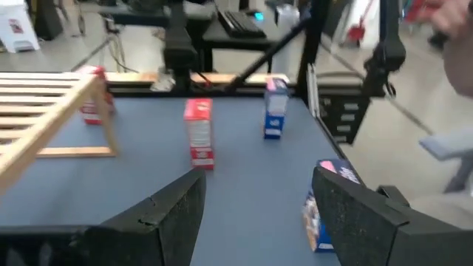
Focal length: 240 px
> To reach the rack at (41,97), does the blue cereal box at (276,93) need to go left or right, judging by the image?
Left.
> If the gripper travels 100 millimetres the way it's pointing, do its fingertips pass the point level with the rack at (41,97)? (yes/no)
No.
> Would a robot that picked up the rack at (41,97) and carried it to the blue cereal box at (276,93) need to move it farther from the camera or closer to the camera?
Farther.
